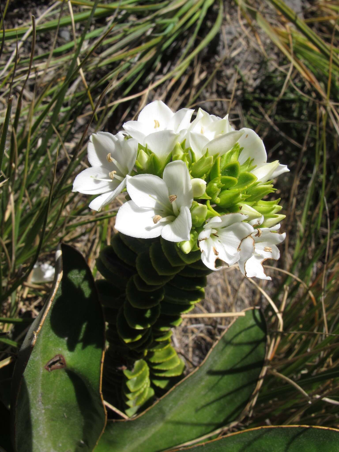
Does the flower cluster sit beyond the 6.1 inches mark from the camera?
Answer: no
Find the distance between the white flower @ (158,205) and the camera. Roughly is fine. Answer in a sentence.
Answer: The camera is 3 inches from the white flower @ (158,205).
